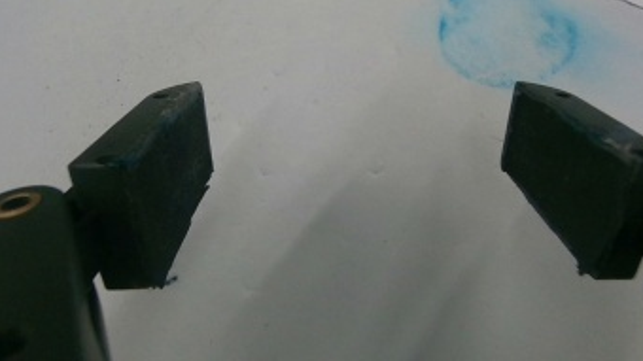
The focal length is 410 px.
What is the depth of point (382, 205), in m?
0.123
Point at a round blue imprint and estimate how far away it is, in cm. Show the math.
Pixel: (507, 34)
Endpoints: (439, 34), (575, 34)
Size in the image = 575 - 439 = 136 px
True size ~ 4.5 cm
Distance from the camera = focal length * true size / size in the image = 410 * 4.5 / 136 = 13.6 cm
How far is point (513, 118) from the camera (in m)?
0.098
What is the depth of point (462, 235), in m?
0.115
